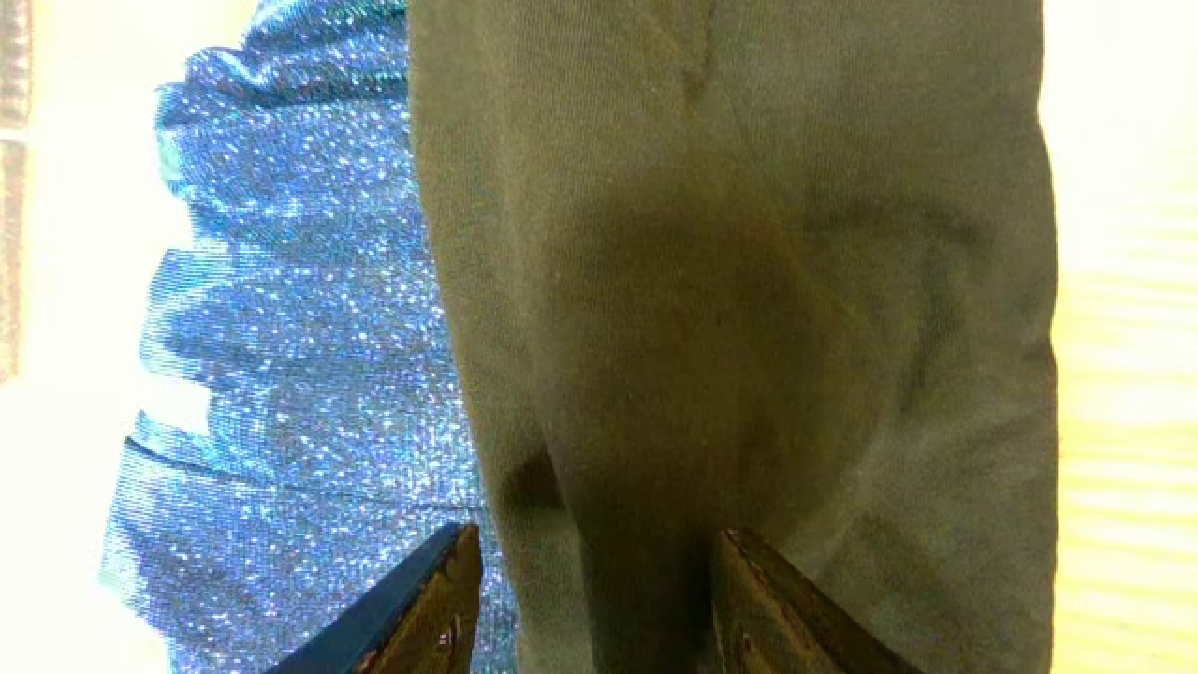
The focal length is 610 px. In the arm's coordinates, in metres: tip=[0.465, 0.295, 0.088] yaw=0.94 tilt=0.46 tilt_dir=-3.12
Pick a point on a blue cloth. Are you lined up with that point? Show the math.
Blue cloth: at (276, 506)
Spot straight below the gripper: (601, 545)
Error right in the picture ≈ -0.083 m
Error up in the picture ≈ -0.009 m (measured in the arm's xy plane; from this camera angle, the point appears above the landing spot)
Picture right, in the arm's axes = (cos(yaw), sin(yaw)) = (cos(0.94), sin(0.94)) = (0.590, 0.808)
Picture up, in the arm's axes = (-sin(yaw), cos(yaw)) = (-0.808, 0.590)
Move = error right × picture right + error up × picture up = -0.083 × (0.590, 0.808) + (-0.009) × (-0.808, 0.590) = (-0.042, -0.072) m
New position = tip + move = (0.465, 0.295) + (-0.042, -0.072) = (0.423, 0.223) m
Distance to move = √((-0.042)² + (-0.072)²) = 0.083 m
Lined up (within 0.02 m)? 0.083 ≥ 0.02, so no
